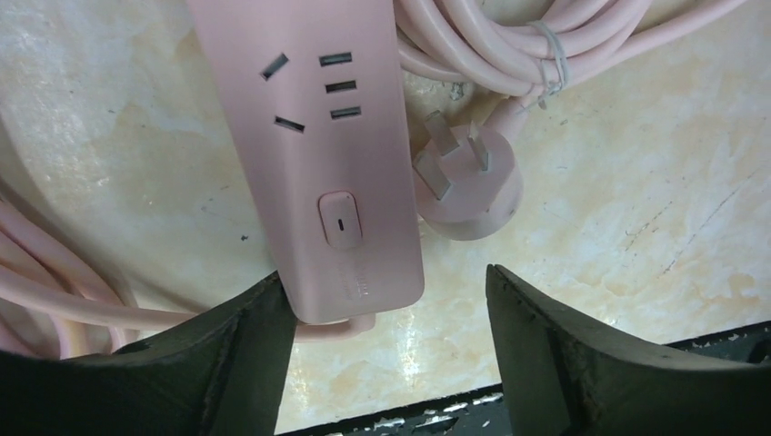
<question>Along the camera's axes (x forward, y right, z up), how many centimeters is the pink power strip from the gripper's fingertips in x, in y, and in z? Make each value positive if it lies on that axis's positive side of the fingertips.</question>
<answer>(-6.2, -2.0, 5.6)</answer>
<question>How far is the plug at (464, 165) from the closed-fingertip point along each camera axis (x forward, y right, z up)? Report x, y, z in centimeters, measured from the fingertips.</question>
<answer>(-2.8, 2.2, 3.5)</answer>
